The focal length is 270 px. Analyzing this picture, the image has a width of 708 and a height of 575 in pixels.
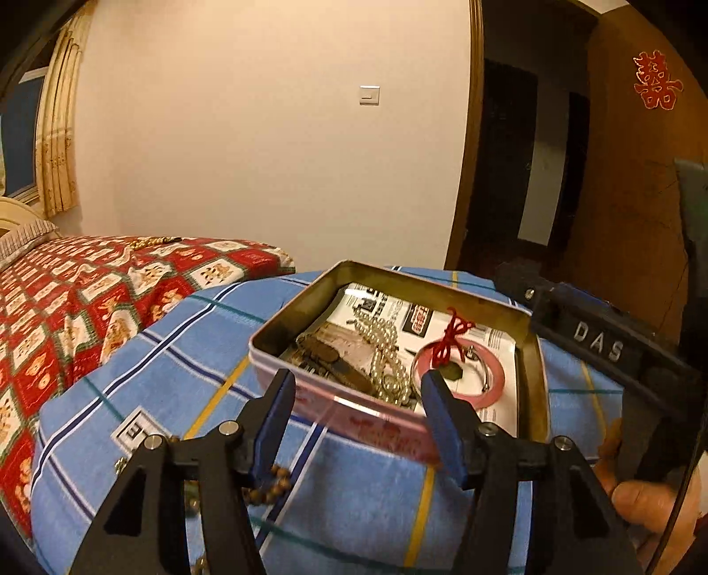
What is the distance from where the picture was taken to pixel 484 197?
235.9 centimetres

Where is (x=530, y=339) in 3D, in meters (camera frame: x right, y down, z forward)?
(0.153, 0.030, 0.203)

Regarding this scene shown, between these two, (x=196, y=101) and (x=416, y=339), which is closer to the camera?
(x=416, y=339)

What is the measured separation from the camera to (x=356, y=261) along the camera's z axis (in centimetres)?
26.6

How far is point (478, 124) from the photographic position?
89.9 cm

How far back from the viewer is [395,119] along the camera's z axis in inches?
38.18

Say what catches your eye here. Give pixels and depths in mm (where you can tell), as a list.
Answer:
- red patterned quilt (89, 301)
- blue plaid blanket (354, 509): 119 mm
- light switch (370, 94): 923 mm

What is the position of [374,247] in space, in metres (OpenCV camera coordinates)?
(0.085, -0.280, 1.311)

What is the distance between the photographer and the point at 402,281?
259 mm

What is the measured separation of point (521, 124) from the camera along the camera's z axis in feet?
6.182

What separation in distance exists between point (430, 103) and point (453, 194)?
433 millimetres

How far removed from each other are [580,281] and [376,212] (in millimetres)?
1162

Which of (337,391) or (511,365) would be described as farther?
(511,365)

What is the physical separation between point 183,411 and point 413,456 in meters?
0.159

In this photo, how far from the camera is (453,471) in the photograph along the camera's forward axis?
0.069 metres

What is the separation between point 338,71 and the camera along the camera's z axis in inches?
34.53

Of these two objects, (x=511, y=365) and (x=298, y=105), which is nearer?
(x=511, y=365)

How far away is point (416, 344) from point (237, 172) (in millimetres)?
1379
